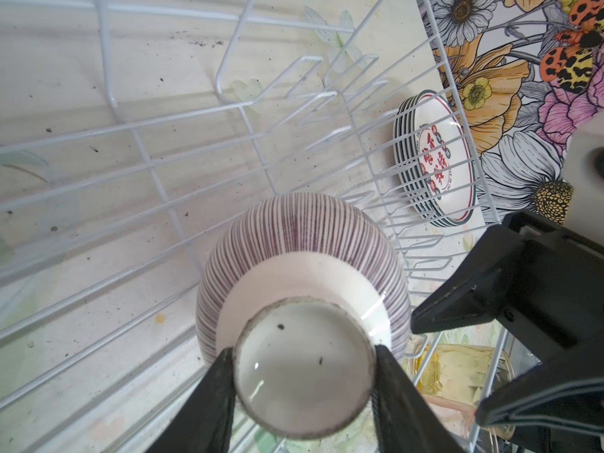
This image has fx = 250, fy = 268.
Quick sanity check: point x=28, y=311 more than 7.3 centimetres out from the camera? (yes/no)

yes

Quick sanity check: point x=251, y=345 more than 4 centimetres out from the camera? (yes/no)

yes

Quick sanity check: point x=445, y=198 more than 20 centimetres out from the camera? (yes/no)

yes

Quick sanity check: point x=314, y=402 more than 20 centimetres out from the camera? (yes/no)

no

